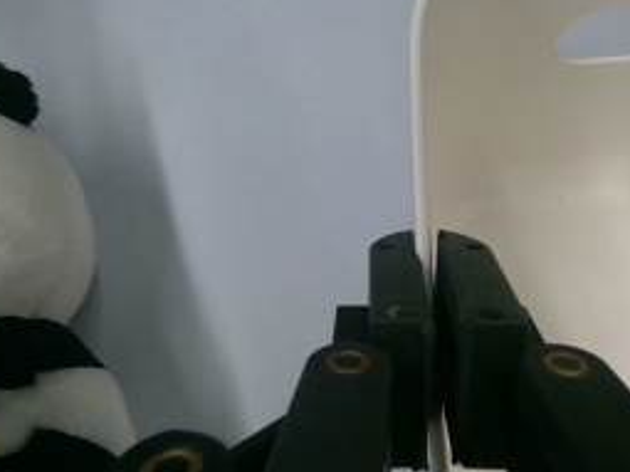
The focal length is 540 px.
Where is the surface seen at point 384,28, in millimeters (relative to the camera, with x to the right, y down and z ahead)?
(36, -108, 275)

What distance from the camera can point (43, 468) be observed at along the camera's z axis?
0.159 meters

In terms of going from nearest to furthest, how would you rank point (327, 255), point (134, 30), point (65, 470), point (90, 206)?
1. point (65, 470)
2. point (327, 255)
3. point (90, 206)
4. point (134, 30)

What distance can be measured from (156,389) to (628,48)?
10.95 inches

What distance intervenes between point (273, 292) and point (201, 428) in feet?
0.211

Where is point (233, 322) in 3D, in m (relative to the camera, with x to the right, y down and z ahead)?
(-0.035, 0.038, 0.244)

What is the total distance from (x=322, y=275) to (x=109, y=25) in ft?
0.585

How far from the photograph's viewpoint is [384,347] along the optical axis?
76mm

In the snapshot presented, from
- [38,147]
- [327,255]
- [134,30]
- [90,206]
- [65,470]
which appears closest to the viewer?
[65,470]

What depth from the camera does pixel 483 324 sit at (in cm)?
7.2

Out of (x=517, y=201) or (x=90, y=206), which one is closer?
(x=517, y=201)

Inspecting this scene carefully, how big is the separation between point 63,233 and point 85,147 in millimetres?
85

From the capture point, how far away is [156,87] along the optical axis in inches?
11.08

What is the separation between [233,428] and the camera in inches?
9.10

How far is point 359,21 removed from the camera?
0.278 meters

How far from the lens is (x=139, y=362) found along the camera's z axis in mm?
244

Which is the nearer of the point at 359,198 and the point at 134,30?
the point at 359,198

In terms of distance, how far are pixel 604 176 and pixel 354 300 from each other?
0.122 metres

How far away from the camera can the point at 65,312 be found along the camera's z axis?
225 millimetres

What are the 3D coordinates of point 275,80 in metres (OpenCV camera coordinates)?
(-0.019, -0.079, 0.275)

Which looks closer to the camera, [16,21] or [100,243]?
[100,243]

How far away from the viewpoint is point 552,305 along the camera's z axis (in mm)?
221

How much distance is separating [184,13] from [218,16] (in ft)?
0.062
